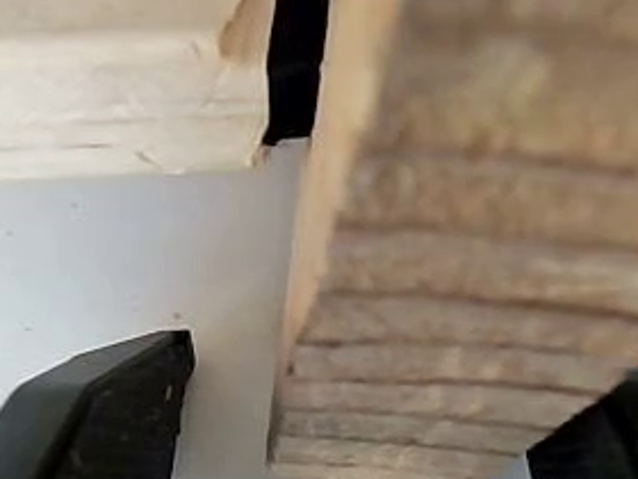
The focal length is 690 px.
- nearer the camera? the end grain at (627, 96) or the surface at (71, 151)
- That's the end grain at (627, 96).
- What's the depth to the surface at (165, 224) (inches)?
- About 4.1 inches.
- I need to know if the surface at (135, 375) is closer than 1 inch to the camera. (Y/N)
- N.
- Depth reading at the surface at (429, 413) (inches)?
- 2.8 inches.
